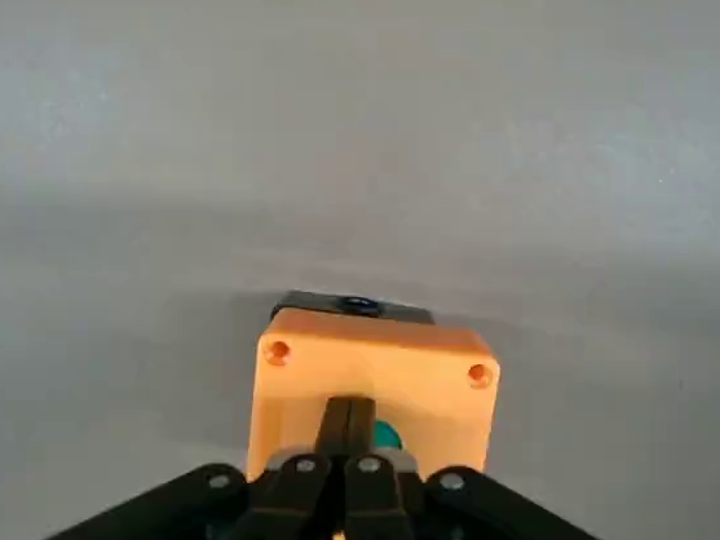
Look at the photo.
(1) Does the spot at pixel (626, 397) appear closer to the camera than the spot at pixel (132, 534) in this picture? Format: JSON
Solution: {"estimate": false}
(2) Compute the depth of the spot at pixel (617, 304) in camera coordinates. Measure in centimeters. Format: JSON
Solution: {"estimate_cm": 23.2}
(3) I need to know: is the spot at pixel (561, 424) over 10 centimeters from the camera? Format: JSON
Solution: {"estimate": true}
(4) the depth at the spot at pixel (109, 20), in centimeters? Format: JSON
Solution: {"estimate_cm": 22.1}
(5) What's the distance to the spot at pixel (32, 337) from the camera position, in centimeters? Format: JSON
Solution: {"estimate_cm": 24.3}
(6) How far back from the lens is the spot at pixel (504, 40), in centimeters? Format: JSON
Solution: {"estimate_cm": 21.7}
